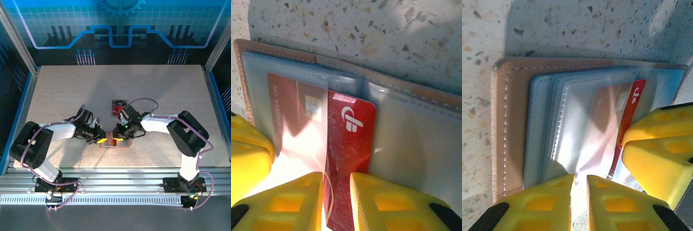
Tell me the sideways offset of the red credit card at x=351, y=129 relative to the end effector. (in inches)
0.2 inches to the right

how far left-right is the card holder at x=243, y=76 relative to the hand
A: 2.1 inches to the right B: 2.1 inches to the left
B

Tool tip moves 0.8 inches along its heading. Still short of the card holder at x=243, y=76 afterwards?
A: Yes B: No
A

